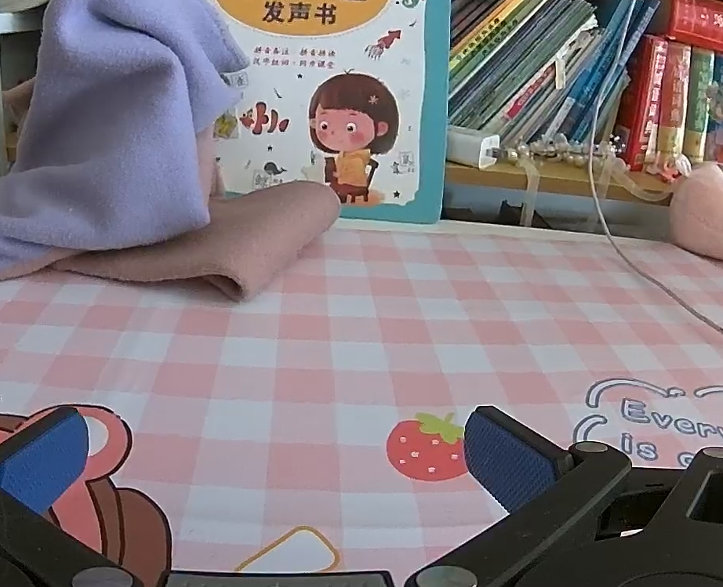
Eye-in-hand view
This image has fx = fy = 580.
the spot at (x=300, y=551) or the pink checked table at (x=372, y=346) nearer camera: spot at (x=300, y=551)
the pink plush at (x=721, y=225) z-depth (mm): 441
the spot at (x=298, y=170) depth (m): 0.461
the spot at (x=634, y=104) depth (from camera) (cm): 53.2
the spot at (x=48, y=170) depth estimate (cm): 32.4
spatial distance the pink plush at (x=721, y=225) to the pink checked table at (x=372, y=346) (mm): 355
